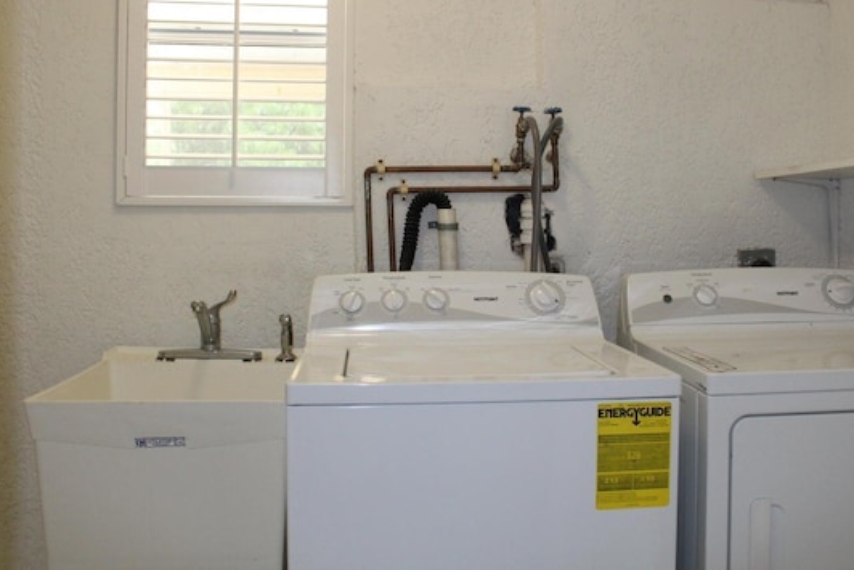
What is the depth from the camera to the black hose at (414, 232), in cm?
194.9
